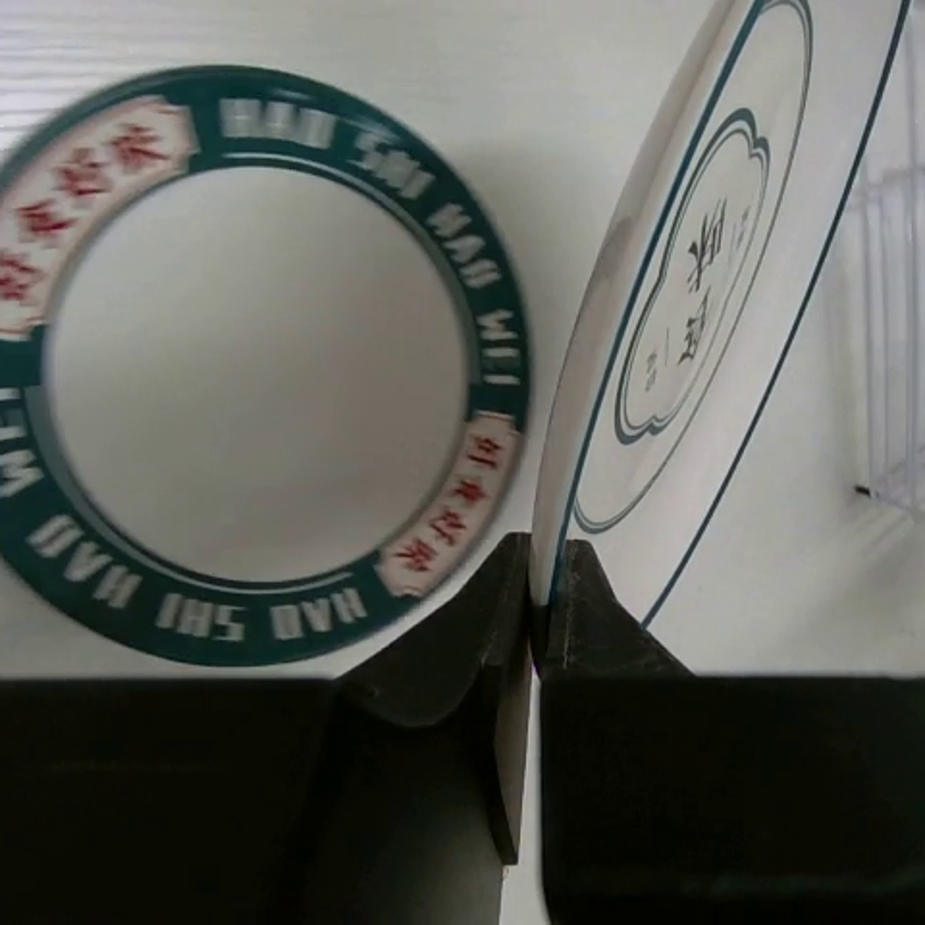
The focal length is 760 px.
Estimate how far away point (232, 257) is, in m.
0.24
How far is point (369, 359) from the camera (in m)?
0.27
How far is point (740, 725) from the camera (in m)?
0.03
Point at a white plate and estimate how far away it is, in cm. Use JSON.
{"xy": [253, 355], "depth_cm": 24.5}
